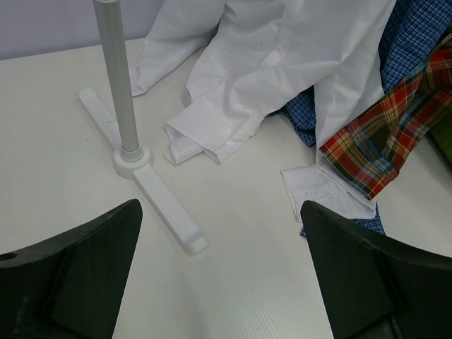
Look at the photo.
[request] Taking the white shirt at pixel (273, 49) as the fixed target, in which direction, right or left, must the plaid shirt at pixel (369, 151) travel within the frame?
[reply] left
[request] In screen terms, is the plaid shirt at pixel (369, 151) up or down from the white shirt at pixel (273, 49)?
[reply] down
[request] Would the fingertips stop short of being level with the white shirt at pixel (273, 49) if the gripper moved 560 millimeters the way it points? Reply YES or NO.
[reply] NO
